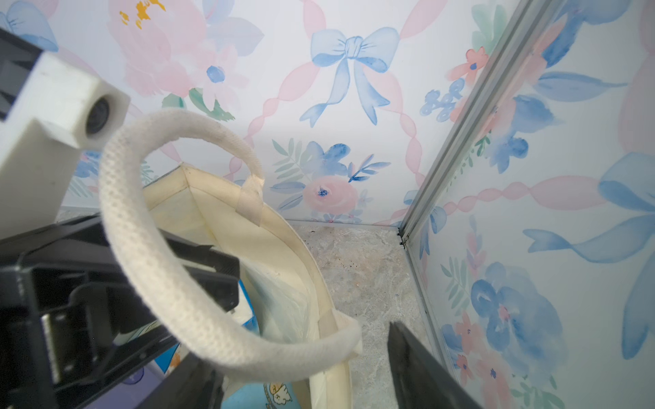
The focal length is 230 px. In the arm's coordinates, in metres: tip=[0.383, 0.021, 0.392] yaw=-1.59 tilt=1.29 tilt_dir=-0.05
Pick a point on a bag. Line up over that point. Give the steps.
Bag: pixel (199, 206)
Spot straight below the gripper: (314, 335)
Gap right in the picture ≈ -0.147 m
Gap up in the picture ≈ 0.191 m
Picture right, in the arm's axes = (cos(yaw), sin(yaw)) = (cos(-1.59), sin(-1.59)) = (-0.019, -1.000)
Picture up, in the arm's axes = (-sin(yaw), cos(yaw)) = (1.000, -0.019)
Move = gap right × picture right + gap up × picture up = -0.147 × (-0.019, -1.000) + 0.191 × (1.000, -0.019) = (0.194, 0.143) m
New position = tip + move = (0.383, 0.021) + (0.194, 0.143) = (0.577, 0.164) m
Distance to move = √(0.194² + 0.143²) = 0.241 m
Lined up already (within 0.02 m)? 0.241 ≥ 0.02, so no
